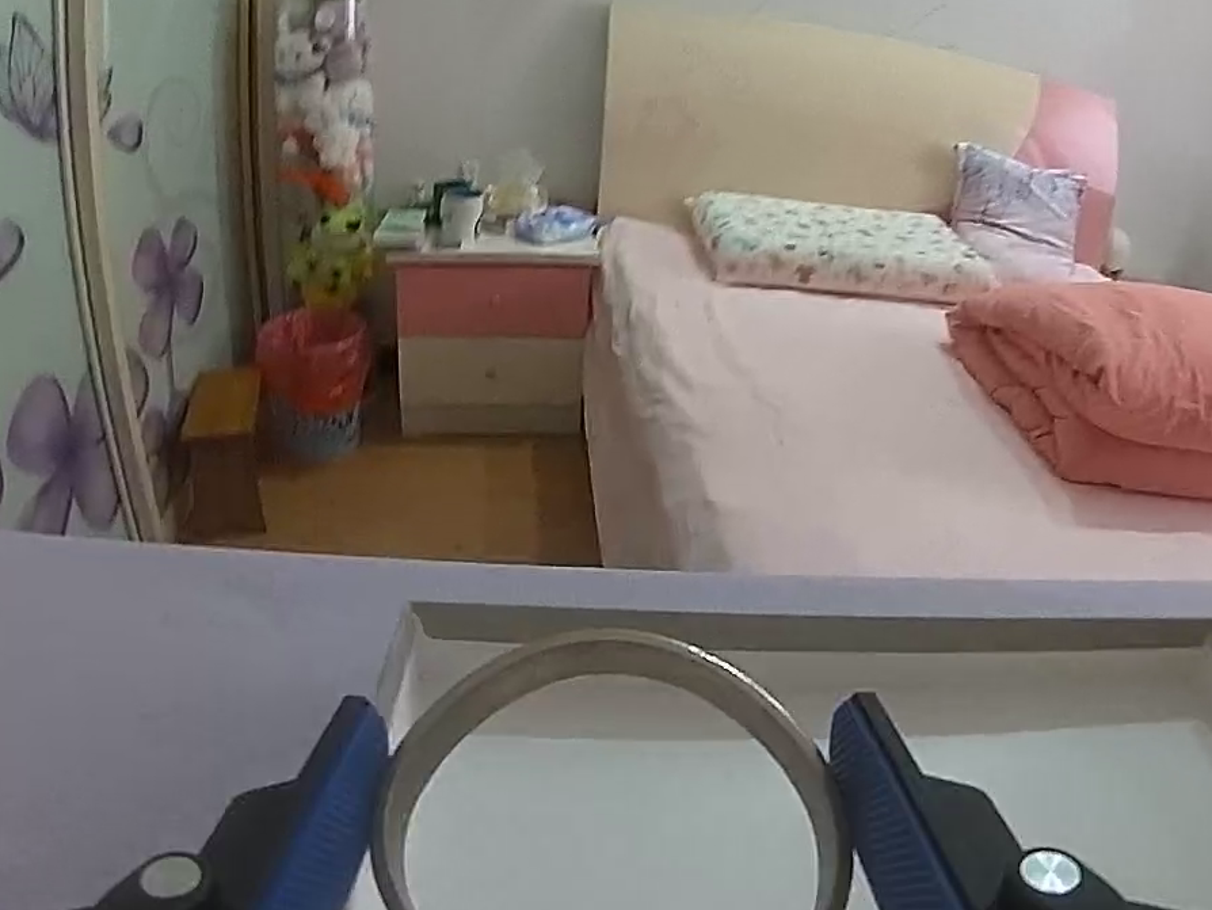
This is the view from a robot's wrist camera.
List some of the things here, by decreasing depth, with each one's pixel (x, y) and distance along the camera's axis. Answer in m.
1. purple patterned pillow: [995, 190], 1.905 m
2. pink white nightstand: [491, 330], 1.838 m
3. red trash bin: [315, 365], 1.707 m
4. green patterned pillow: [747, 240], 1.666 m
5. wooden stool: [217, 436], 1.484 m

